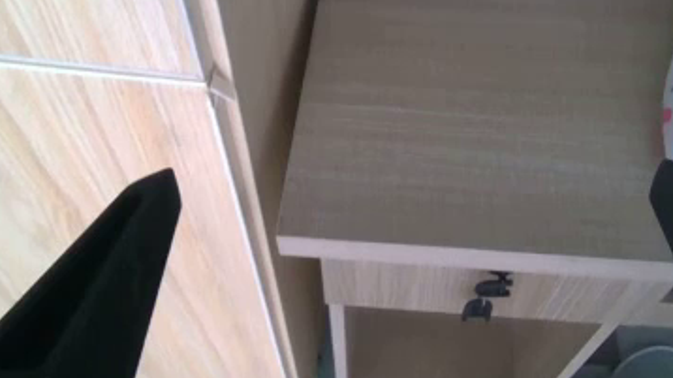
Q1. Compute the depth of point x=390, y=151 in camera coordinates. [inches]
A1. approx. 19.9 in

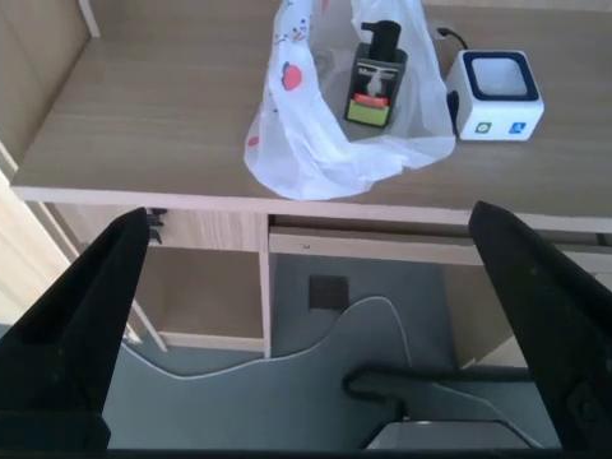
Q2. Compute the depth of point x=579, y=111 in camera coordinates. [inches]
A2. approx. 25.9 in

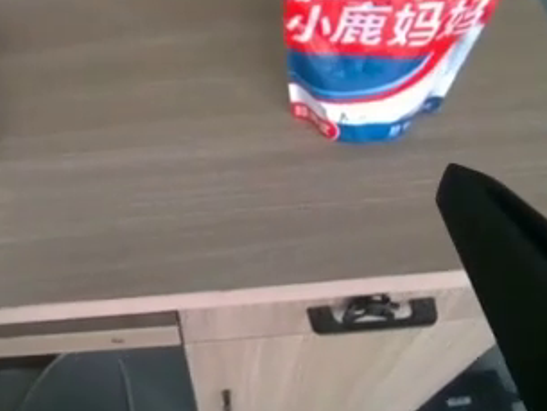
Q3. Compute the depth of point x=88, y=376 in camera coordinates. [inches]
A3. approx. 42.1 in

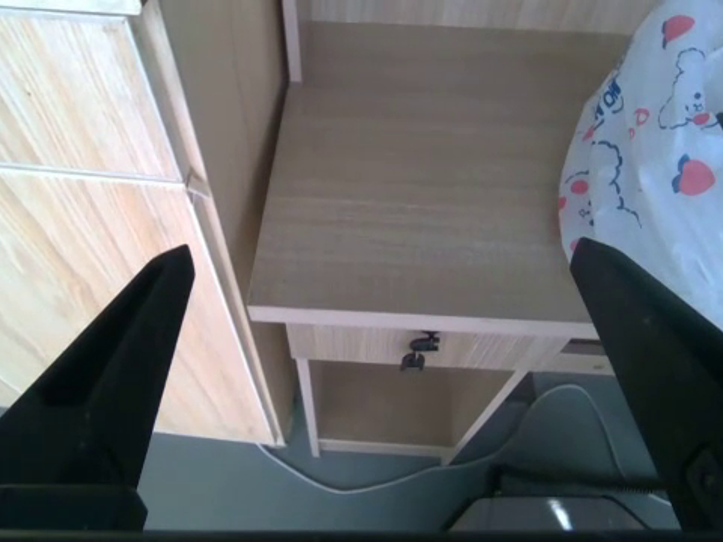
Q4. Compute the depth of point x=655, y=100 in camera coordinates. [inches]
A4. approx. 16.4 in

